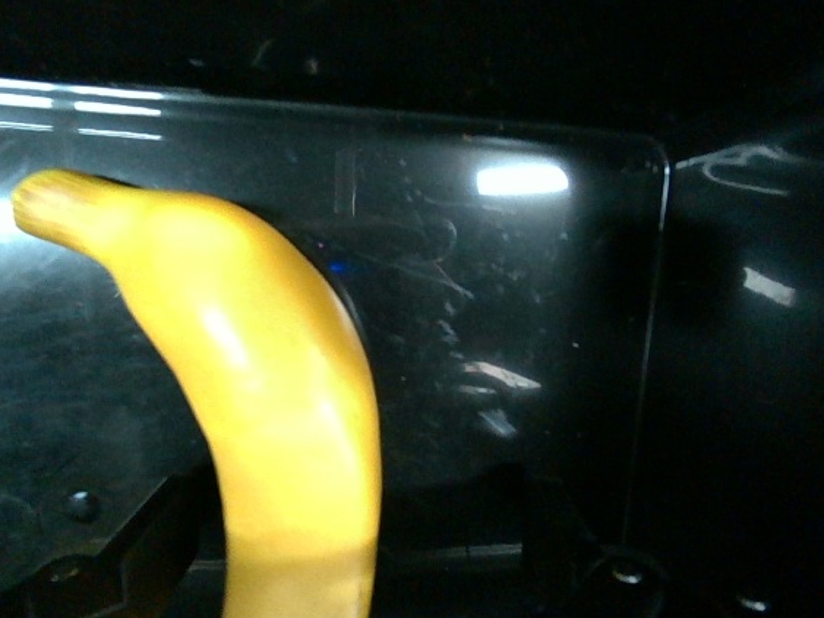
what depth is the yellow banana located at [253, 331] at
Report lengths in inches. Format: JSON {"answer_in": 4.2}
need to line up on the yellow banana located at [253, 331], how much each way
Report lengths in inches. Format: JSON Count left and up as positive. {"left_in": 0.7, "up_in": 2.4}
